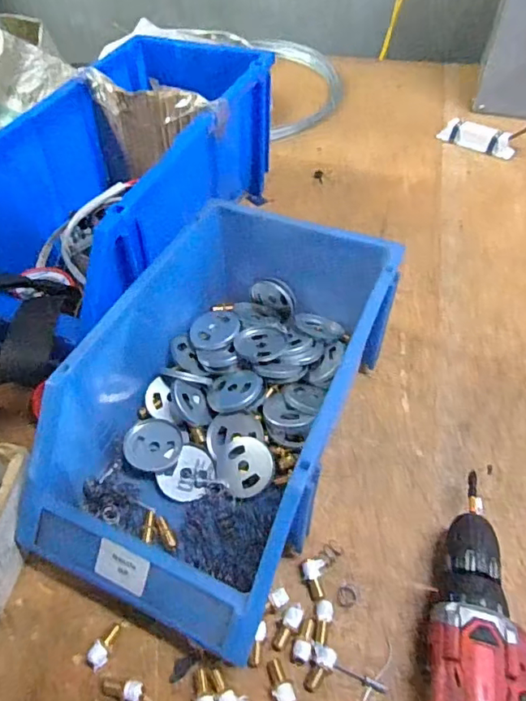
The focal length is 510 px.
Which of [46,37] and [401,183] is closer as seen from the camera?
[401,183]

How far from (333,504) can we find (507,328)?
0.968 ft

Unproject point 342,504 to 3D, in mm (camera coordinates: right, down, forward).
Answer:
(66, 130, 439)

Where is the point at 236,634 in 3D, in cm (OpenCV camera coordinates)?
(-1.7, 18.0, 32.5)

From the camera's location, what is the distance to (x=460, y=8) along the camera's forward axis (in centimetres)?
100.8

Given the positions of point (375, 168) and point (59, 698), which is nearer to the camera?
point (59, 698)

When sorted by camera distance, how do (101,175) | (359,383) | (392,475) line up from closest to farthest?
1. (392,475)
2. (359,383)
3. (101,175)

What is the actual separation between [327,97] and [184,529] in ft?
2.792

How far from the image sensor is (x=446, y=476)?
459mm

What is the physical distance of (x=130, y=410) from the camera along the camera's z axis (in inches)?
18.47

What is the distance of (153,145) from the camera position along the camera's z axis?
592mm

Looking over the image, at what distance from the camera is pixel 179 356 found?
50.8 cm

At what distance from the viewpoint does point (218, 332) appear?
1.713 feet

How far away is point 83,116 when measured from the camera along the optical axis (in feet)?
1.981

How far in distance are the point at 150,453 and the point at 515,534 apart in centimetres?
30.7

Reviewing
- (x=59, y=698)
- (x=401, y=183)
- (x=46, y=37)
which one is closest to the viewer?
(x=59, y=698)

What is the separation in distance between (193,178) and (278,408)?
25.9 cm

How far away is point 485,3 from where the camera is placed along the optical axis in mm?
986

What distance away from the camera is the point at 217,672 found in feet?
1.149

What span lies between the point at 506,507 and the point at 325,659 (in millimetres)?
198

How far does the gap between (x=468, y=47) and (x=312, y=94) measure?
1.091ft

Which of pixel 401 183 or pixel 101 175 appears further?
pixel 401 183

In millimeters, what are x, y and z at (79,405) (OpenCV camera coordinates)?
(-143, 43, 390)
